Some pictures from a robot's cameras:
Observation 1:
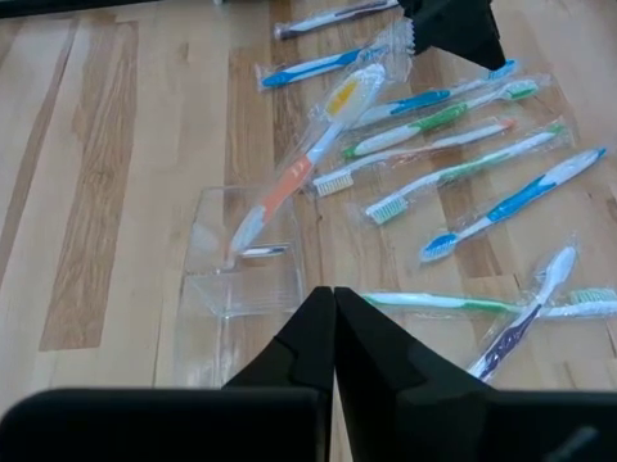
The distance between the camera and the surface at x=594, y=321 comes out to 282 mm.
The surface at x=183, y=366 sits 279 mm from the camera.
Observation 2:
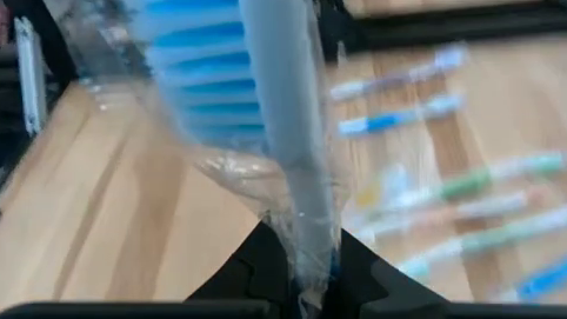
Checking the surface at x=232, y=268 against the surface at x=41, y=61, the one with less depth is the surface at x=232, y=268.
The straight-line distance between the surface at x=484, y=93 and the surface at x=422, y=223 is 190 mm.
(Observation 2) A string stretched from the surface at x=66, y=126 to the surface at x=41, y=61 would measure 101 mm.
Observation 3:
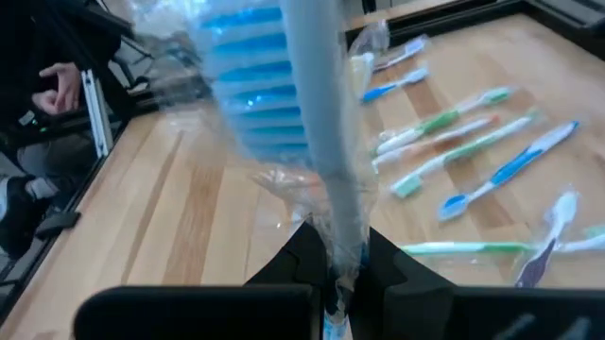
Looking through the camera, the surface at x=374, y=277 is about 63 mm away.
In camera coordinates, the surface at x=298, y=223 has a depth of 315 mm.
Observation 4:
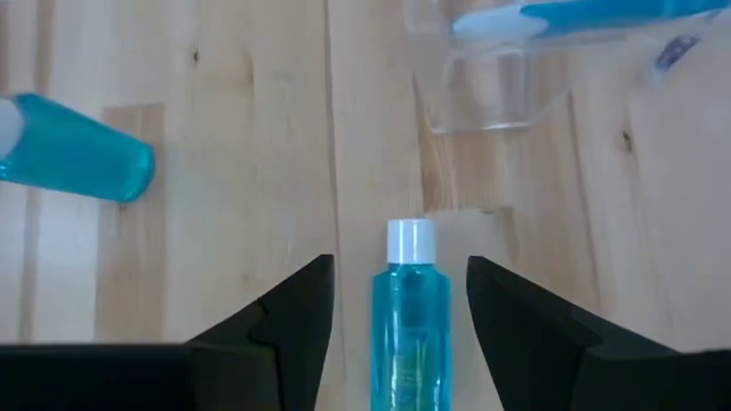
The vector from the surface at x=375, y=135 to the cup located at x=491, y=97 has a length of 62 mm.
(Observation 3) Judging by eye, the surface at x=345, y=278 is 77 mm from the camera.
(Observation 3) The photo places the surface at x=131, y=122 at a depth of 577 mm.
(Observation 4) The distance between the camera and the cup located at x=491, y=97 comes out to 186 mm.
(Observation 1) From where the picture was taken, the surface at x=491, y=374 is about 266 mm away.
